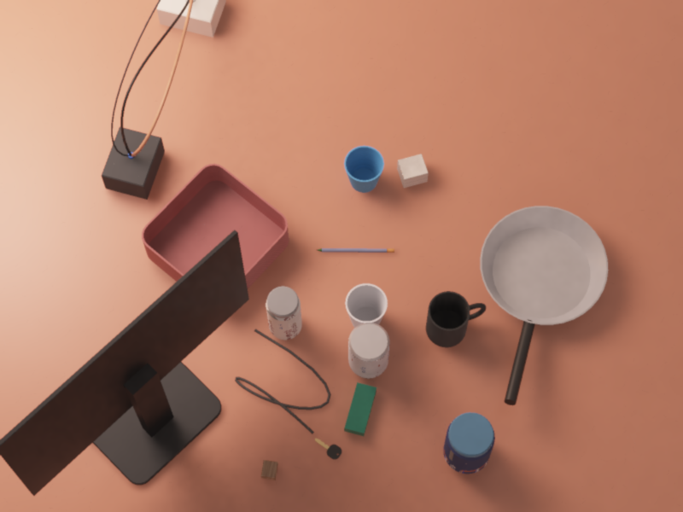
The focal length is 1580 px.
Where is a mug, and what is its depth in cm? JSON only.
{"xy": [450, 318], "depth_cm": 297.6}
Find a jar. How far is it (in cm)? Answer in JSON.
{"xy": [283, 313], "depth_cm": 284.4}
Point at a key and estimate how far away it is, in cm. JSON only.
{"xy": [330, 450], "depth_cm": 288.4}
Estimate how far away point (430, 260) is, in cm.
302.4
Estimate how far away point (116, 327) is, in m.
2.976
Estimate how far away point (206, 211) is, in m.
3.060
